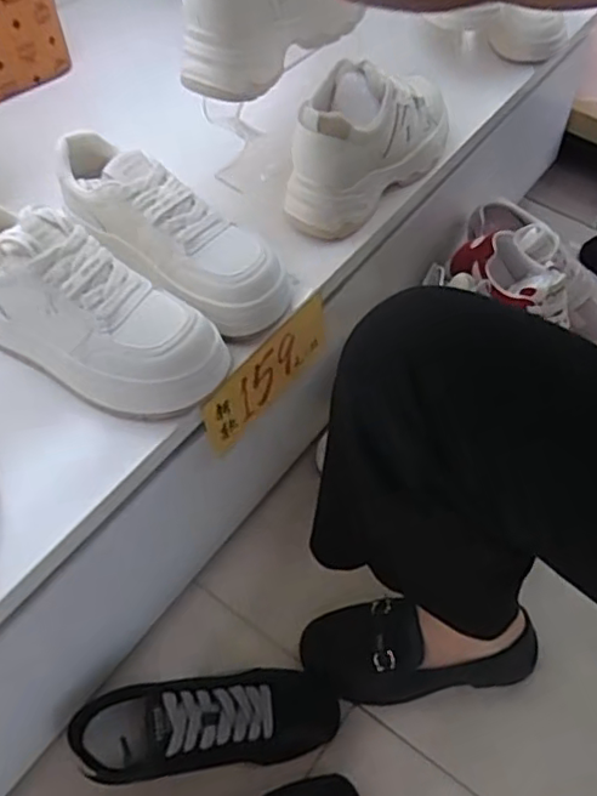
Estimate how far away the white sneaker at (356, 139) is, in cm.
67.8
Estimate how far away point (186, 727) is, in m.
0.597
